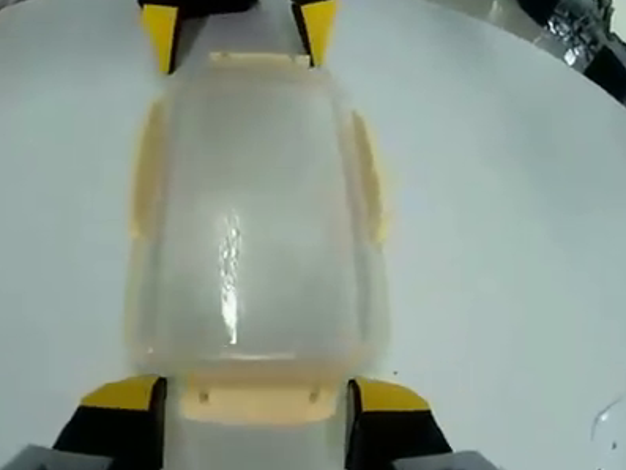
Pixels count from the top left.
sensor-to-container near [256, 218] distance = 15.2 cm
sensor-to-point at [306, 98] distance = 19.2 cm
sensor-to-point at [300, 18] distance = 16.4 cm
